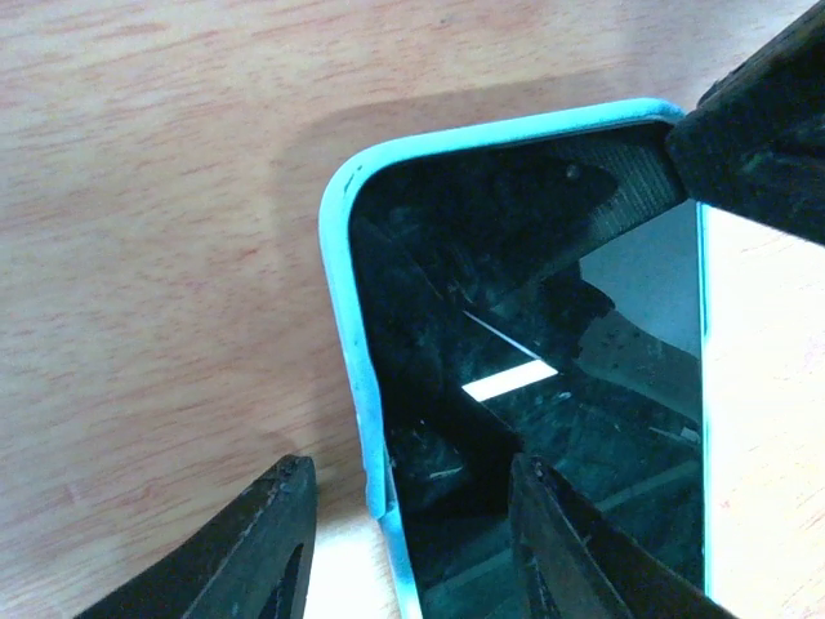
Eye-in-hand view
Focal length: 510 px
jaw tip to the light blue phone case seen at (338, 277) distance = 1.7 inches
